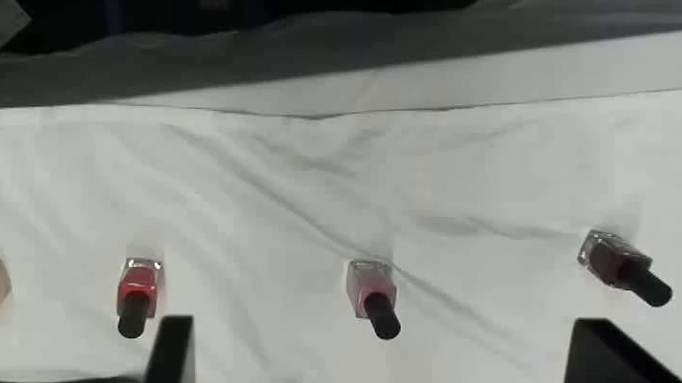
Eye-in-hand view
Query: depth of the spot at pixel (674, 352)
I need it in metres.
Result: The depth of the spot at pixel (674, 352) is 0.595 metres.
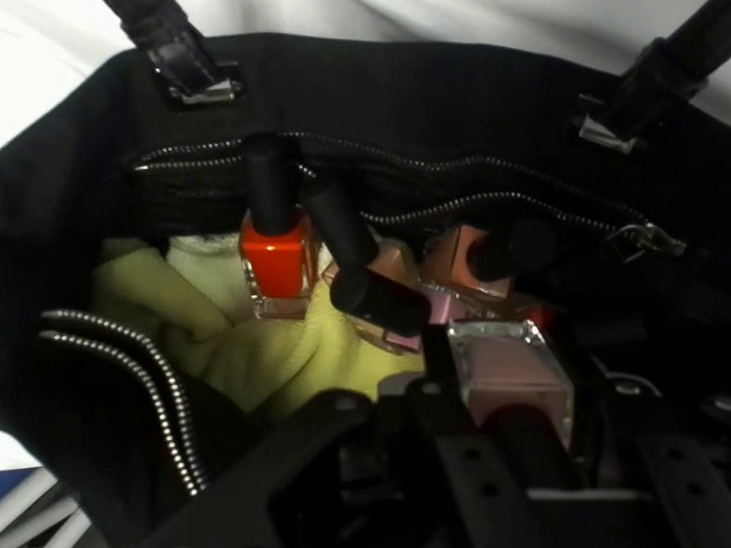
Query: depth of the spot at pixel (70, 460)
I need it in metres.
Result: The depth of the spot at pixel (70, 460) is 0.169 metres.
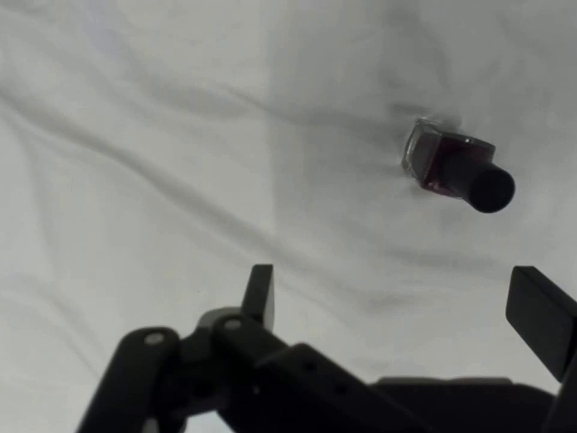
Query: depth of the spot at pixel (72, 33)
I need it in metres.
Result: The depth of the spot at pixel (72, 33) is 0.219 metres.
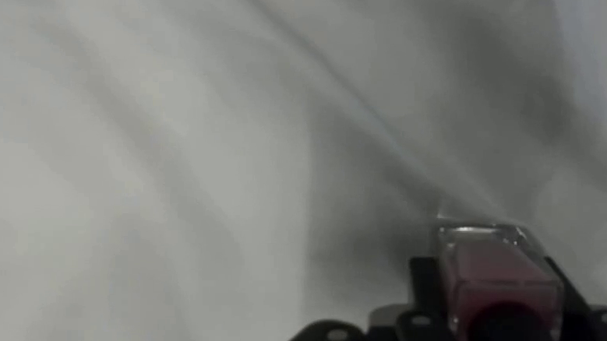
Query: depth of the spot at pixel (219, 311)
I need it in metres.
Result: The depth of the spot at pixel (219, 311) is 0.185 metres.
